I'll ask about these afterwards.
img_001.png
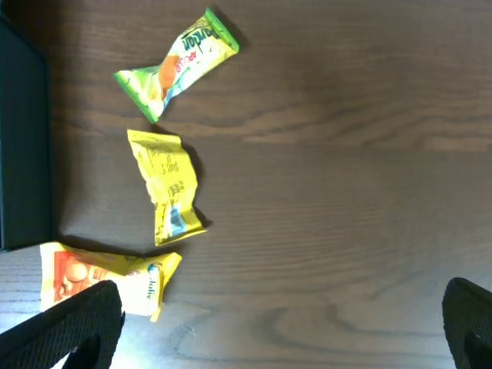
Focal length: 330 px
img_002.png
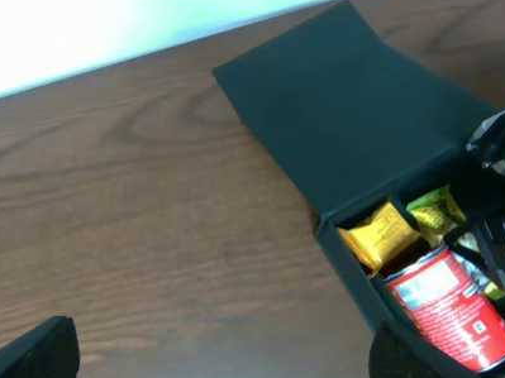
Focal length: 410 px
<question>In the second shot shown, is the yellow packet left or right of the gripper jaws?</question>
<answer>Right</answer>
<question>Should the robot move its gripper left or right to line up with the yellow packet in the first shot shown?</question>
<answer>Left</answer>
